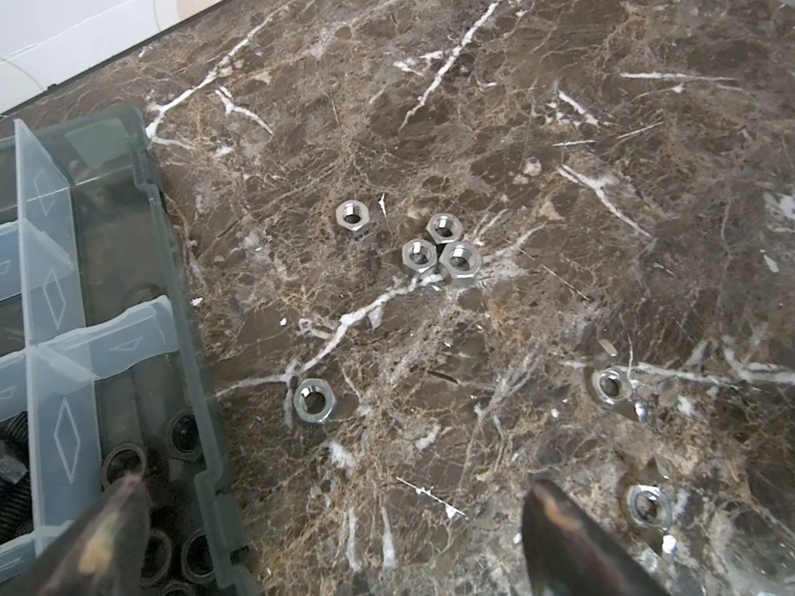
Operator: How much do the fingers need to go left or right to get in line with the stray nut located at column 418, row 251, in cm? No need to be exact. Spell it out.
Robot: right: five centimetres
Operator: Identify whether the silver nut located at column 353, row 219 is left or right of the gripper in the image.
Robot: right
